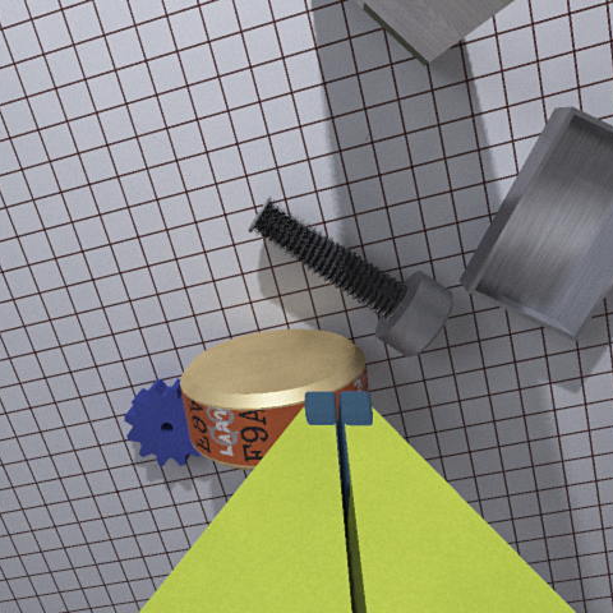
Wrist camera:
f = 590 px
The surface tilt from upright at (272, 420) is 85°.
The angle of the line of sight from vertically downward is 17°.
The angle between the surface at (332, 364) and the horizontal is 90°.
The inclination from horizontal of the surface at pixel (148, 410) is 0°.
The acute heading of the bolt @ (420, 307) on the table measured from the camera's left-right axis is 33°.
